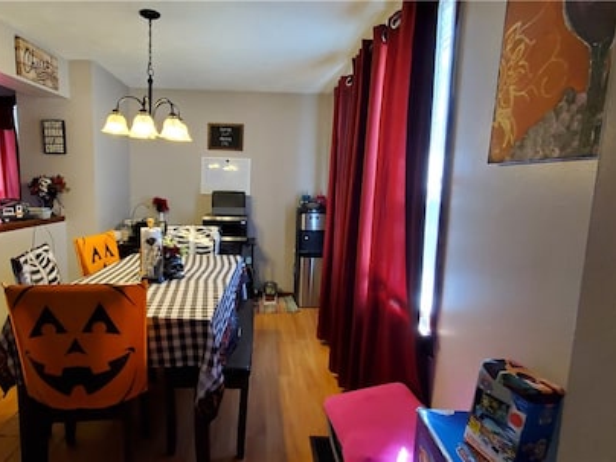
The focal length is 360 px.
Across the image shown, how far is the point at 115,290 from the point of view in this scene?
1196 mm

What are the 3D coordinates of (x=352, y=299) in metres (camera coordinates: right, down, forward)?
(0.27, 0.45, 2.45)

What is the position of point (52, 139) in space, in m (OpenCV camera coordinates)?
(-2.26, -0.81, 2.89)

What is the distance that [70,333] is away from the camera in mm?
1197

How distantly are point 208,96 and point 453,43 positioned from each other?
2.97 metres

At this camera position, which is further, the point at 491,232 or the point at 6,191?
the point at 6,191

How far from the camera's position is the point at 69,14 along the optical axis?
79.6 inches

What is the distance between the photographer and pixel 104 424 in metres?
1.82

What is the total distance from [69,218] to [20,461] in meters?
2.05

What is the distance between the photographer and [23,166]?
2903 mm

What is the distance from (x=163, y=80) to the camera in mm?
3422

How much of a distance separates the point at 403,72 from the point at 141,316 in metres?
1.53

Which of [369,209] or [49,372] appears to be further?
[369,209]

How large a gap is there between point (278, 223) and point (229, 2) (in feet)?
8.19

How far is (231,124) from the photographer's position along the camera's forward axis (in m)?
3.93

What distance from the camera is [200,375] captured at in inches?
55.7

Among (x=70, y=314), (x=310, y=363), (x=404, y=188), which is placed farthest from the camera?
(x=310, y=363)

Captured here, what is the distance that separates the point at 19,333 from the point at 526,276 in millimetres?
1661

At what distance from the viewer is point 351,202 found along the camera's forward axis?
2459 millimetres

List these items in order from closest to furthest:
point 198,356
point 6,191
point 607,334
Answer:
point 607,334
point 198,356
point 6,191

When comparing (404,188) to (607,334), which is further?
(404,188)

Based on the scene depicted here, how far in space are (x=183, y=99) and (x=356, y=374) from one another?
3.24 meters

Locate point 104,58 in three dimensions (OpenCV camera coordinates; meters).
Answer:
(-1.71, -1.44, 2.81)
